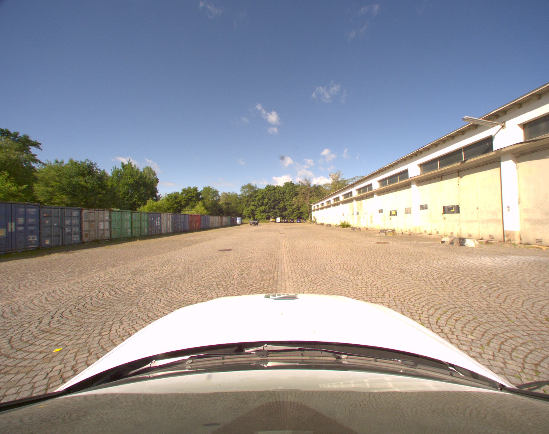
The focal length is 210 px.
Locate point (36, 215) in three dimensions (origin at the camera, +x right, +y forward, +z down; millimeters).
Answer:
(-13705, 11629, -15)

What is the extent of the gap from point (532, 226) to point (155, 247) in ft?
61.2

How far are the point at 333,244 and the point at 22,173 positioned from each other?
42.8m

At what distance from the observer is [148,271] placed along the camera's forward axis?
6692mm

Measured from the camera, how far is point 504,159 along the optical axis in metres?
8.74

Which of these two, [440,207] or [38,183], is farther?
[38,183]

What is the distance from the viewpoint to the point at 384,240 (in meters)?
11.7

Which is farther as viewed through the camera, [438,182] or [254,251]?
[438,182]

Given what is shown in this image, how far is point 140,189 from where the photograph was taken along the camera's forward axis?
4885 cm

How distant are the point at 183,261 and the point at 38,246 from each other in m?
10.6

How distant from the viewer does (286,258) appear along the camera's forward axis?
833 centimetres

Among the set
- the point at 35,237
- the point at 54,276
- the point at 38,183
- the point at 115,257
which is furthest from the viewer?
the point at 38,183

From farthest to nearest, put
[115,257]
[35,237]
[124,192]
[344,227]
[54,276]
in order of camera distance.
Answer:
[124,192] → [344,227] → [35,237] → [115,257] → [54,276]

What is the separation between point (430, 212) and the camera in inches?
526

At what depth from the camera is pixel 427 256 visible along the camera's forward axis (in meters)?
6.72

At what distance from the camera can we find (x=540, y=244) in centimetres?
765

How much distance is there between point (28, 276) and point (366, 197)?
24.7 m

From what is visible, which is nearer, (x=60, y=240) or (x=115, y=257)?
(x=115, y=257)

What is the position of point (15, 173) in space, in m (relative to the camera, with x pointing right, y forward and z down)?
(-35.35, 27.68, -5.67)

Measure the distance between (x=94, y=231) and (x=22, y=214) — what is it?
14.8ft

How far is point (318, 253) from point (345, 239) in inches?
198

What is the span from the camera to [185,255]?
31.9ft

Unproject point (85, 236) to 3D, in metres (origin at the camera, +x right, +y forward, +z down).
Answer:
(-13.69, 14.55, 1.45)
